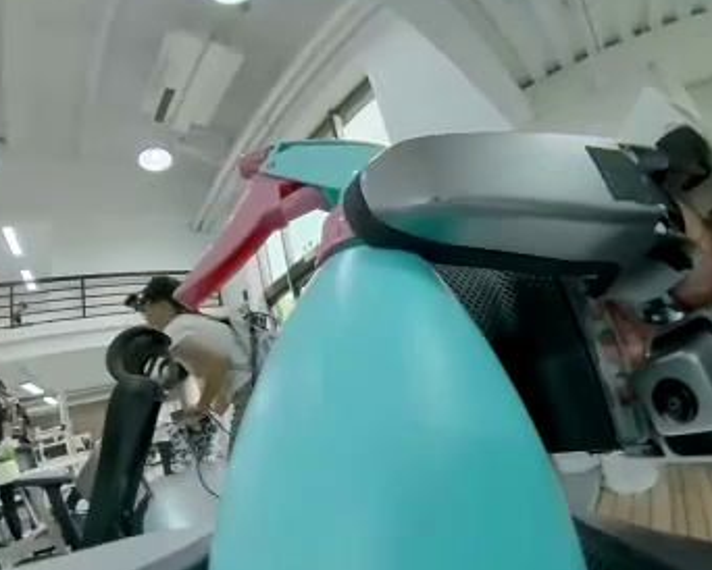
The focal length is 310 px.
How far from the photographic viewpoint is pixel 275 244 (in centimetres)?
586.3

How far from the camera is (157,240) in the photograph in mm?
5702

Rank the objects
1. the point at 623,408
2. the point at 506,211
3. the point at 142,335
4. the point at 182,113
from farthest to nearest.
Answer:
the point at 182,113, the point at 142,335, the point at 623,408, the point at 506,211

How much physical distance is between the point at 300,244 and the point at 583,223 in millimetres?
5346

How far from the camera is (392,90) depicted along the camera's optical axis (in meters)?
3.372

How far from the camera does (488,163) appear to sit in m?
0.071

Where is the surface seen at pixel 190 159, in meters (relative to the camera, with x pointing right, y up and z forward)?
(-2.849, 2.257, 5.309)

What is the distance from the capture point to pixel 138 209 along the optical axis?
548.3 cm

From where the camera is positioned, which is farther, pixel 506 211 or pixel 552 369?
pixel 552 369

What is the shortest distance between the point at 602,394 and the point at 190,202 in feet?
23.307

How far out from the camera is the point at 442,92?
9.474 feet

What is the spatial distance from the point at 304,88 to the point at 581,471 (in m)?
5.357

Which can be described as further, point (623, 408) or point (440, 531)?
point (623, 408)

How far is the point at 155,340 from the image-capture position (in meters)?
0.862

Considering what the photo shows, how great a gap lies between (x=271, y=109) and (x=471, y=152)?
5.366m

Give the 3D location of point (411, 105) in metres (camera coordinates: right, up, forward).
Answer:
(0.517, 1.895, 3.178)

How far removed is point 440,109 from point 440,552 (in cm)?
345.5

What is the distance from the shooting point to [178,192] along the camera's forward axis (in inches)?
230.50

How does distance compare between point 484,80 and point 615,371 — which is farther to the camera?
point 484,80

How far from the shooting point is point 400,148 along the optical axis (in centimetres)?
7.8

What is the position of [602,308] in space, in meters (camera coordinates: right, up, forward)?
(0.101, -0.005, 0.107)

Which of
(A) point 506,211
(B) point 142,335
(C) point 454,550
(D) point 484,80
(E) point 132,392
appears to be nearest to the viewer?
(C) point 454,550
